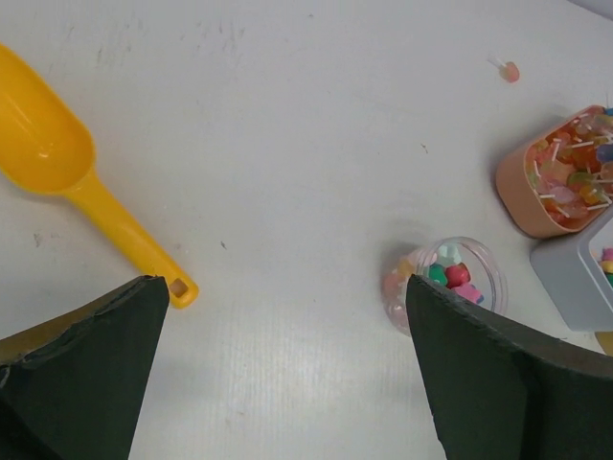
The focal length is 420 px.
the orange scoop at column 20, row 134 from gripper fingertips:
21.7 cm
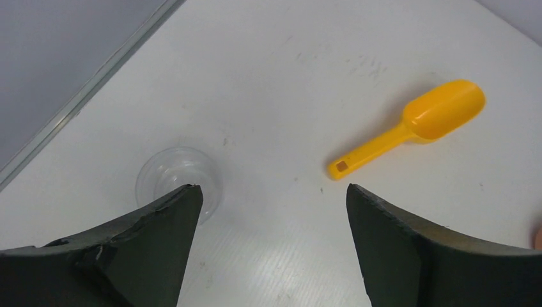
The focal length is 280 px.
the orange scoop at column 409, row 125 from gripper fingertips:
26.8 cm
